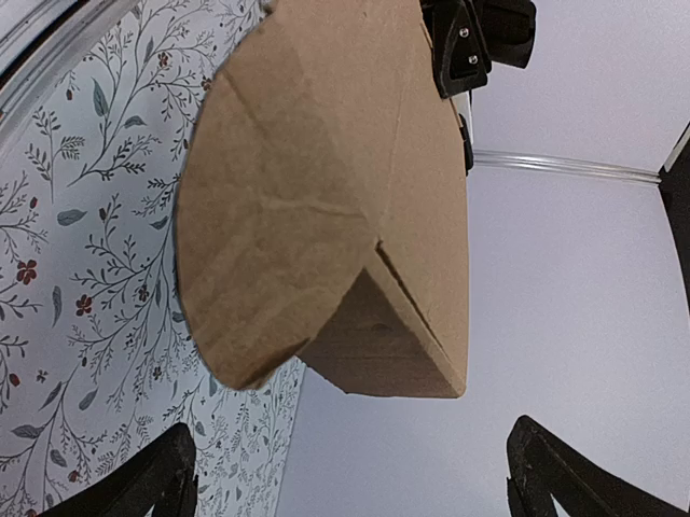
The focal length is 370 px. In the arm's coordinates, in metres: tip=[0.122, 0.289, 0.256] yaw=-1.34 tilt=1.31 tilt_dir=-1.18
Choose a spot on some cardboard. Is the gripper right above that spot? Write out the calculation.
Cardboard: pixel (321, 185)
Going straight down, the gripper lands: left of the image
Error right in the image ≈ -0.016 m (measured in the arm's xy plane; from this camera angle, the point appears right of the landing spot)
Error up in the image ≈ 0.072 m
Image right, in the arm's axes = (cos(yaw), sin(yaw)) = (cos(-1.34), sin(-1.34)) = (0.229, -0.973)
Image up, in the arm's axes = (-sin(yaw), cos(yaw)) = (0.973, 0.229)
Move = error right * image right + error up * image up = -0.016 * (0.229, -0.973) + 0.072 * (0.973, 0.229) = (0.066, 0.032) m
Target = tip + move = (0.122, 0.289) + (0.066, 0.032) = (0.188, 0.321) m
Length of the move = sqrt(0.066^2 + 0.032^2) = 0.073 m
Lined up (within 0.02 m)? 0.073 >= 0.02, so no
